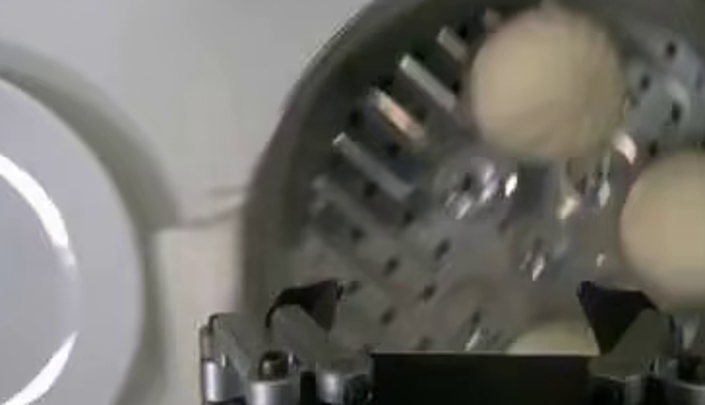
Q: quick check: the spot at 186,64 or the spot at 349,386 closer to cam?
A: the spot at 349,386
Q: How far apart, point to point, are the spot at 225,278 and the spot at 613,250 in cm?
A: 27 cm
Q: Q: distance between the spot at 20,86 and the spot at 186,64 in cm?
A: 11 cm
